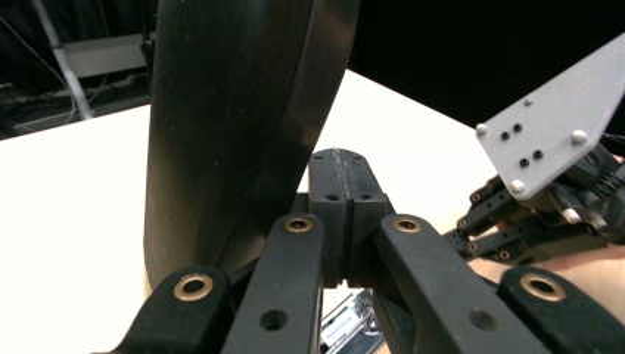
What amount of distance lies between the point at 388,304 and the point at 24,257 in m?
0.33

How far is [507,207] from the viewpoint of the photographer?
216 millimetres

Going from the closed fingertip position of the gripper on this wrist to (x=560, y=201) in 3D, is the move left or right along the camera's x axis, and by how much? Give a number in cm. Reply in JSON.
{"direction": "right", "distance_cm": 12.4}

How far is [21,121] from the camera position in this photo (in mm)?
1516

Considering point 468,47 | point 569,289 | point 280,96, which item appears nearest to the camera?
point 569,289

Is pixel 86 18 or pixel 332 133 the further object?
pixel 86 18

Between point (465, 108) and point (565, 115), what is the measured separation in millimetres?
1032

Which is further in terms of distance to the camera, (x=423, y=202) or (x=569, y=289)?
(x=423, y=202)

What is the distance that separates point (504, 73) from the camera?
94.3cm

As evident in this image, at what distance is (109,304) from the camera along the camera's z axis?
0.24 meters

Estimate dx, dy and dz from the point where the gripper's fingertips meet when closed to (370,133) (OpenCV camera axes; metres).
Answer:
(0.076, -0.068, 0.348)

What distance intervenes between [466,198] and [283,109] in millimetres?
342

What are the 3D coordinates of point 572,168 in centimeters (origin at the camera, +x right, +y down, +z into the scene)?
(13.5, -0.4, 16.2)

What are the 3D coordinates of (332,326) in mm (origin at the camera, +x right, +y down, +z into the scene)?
(16, 113, 239)

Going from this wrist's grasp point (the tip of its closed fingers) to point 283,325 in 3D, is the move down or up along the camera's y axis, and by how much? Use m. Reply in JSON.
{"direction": "down", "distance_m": 0.017}

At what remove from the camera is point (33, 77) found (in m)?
1.58

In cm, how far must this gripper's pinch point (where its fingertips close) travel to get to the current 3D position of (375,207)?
3.1

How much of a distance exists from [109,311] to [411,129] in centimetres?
42.3

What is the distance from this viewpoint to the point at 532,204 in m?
0.18

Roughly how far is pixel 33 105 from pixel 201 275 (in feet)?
7.06

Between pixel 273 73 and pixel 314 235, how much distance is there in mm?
43

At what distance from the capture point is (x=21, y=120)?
5.022ft

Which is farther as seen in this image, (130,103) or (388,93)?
(130,103)

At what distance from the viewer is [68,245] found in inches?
11.16

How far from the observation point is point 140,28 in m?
1.70

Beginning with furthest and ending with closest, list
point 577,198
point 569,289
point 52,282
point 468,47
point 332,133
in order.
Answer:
point 468,47
point 332,133
point 52,282
point 577,198
point 569,289

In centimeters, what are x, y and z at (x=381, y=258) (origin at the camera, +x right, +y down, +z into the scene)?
(1.7, 2.0, 7.8)
